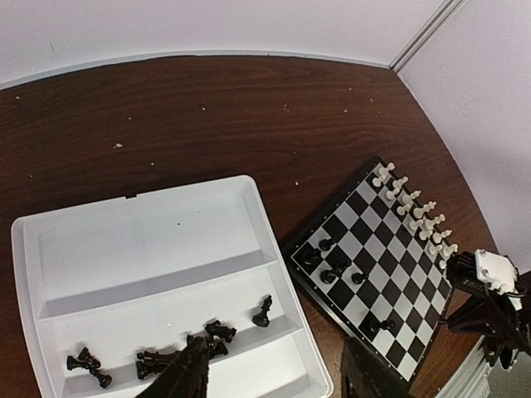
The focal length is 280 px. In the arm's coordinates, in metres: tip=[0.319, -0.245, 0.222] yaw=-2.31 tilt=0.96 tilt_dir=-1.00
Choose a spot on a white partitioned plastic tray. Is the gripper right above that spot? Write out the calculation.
White partitioned plastic tray: at (120, 277)
Where the gripper would land: (205, 343)
Error right in the picture ~ -0.099 m
Error up in the picture ~ 0.058 m
Picture right, in the arm's axes = (cos(yaw), sin(yaw)) = (cos(-2.31), sin(-2.31)) = (-0.674, -0.739)
Picture up, in the arm's axes = (-sin(yaw), cos(yaw)) = (0.739, -0.674)
Move = error right * picture right + error up * picture up = -0.099 * (-0.674, -0.739) + 0.058 * (0.739, -0.674) = (0.110, 0.034) m
Goal = tip + move = (0.319, -0.245) + (0.110, 0.034) = (0.429, -0.211) m
Length of the move = sqrt(0.110**2 + 0.034**2) = 0.115 m
Lined up (within 0.02 m)? 0.115 >= 0.02, so no
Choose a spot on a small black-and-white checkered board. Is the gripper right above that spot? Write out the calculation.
Small black-and-white checkered board: at (406, 290)
Where the gripper would land: (205, 343)
Error right in the picture ~ 0.284 m
Error up in the picture ~ 0.069 m
Picture right, in the arm's axes = (cos(yaw), sin(yaw)) = (cos(-2.31), sin(-2.31)) = (-0.674, -0.739)
Picture up, in the arm's axes = (-sin(yaw), cos(yaw)) = (0.739, -0.674)
Move = error right * picture right + error up * picture up = 0.284 * (-0.674, -0.739) + 0.069 * (0.739, -0.674) = (-0.140, -0.256) m
Goal = tip + move = (0.319, -0.245) + (-0.140, -0.256) = (0.179, -0.501) m
Length of the move = sqrt((-0.140)**2 + (-0.256)**2) = 0.292 m
Lined up (within 0.02 m)? 0.292 >= 0.02, so no
